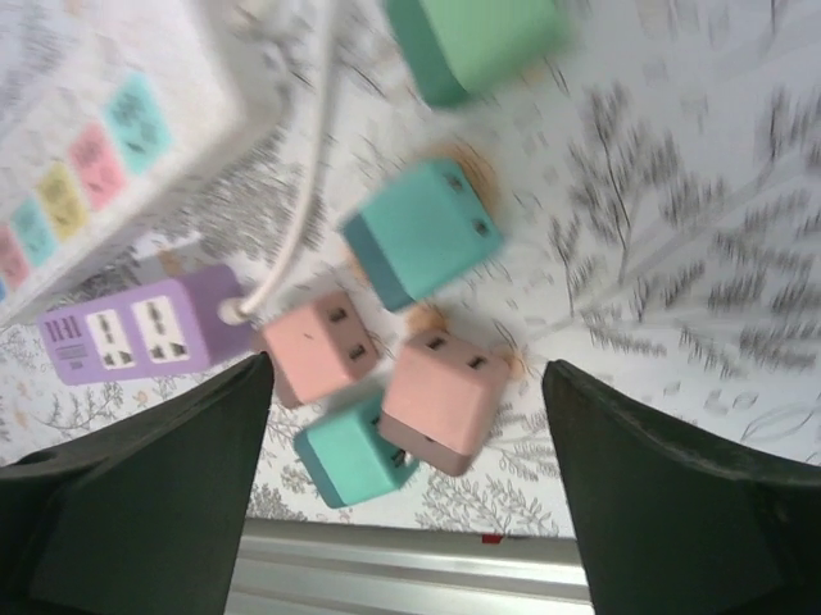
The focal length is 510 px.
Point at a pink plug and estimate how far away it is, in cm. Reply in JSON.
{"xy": [443, 397], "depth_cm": 18.7}
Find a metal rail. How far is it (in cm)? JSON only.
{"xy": [411, 570], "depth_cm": 26.2}
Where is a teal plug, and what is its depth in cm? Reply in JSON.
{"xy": [353, 458], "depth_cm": 21.9}
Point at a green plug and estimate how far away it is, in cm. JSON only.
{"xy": [481, 39], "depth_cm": 14.5}
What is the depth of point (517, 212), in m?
0.181
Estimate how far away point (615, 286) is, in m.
0.172
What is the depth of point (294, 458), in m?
0.280
